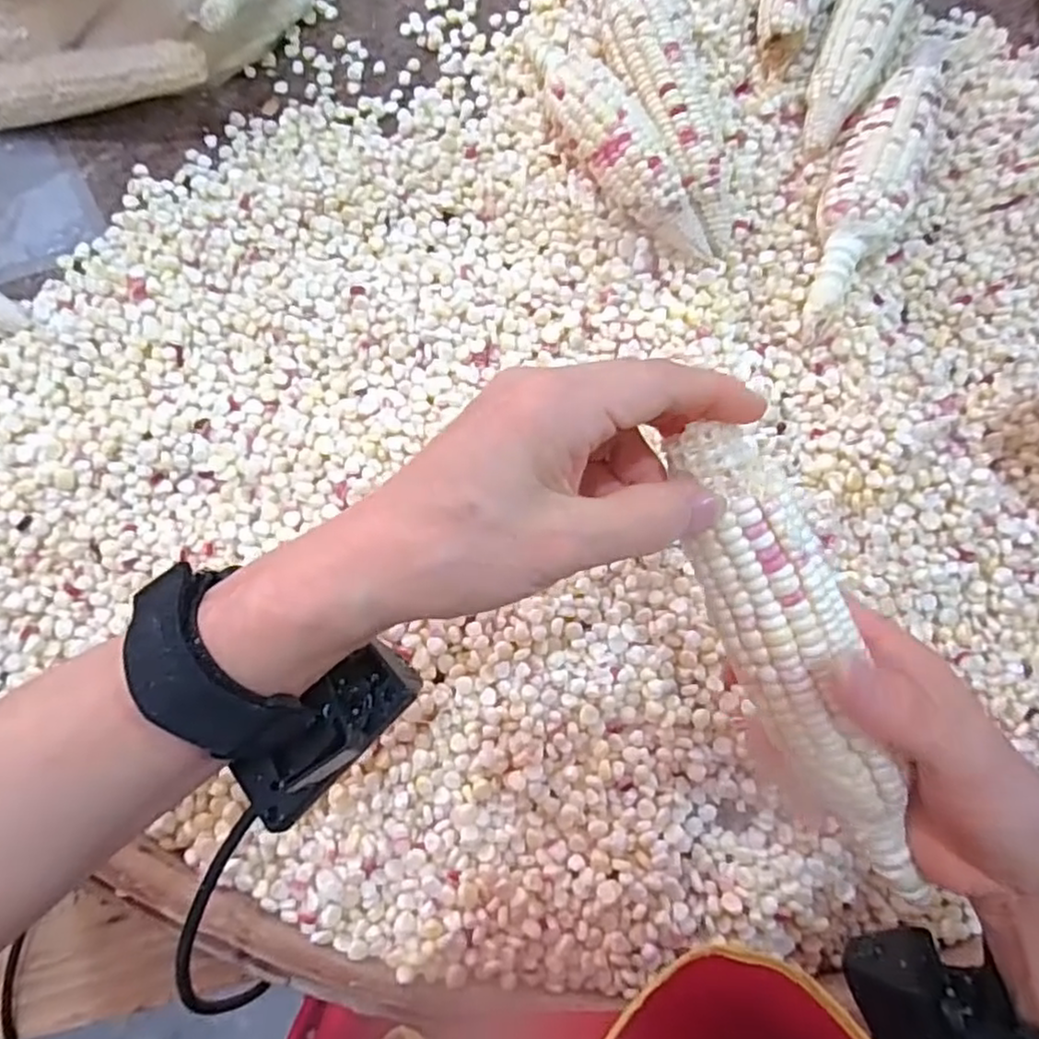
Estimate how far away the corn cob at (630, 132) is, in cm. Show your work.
Opposite edges: (536, 33), (694, 260)
True span ≈ 17.0 cm
Span in the image = √((694 − 536)² + (260 − 33)²) = 277 px
Focal length ≈ 680 px
Distance from the camera = focal length × true span / span in the image = 680 × 17.0 / 277 = 41.7 cm
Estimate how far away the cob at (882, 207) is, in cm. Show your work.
Opposite edges: (929, 38), (810, 338)
True span ≈ 19.9 cm
Span in the image = √((929 − 810)² + (338 − 38)²) = 323 px
Distance from the camera = focal length × true span / span in the image = 680 × 19.9 / 323 = 41.9 cm
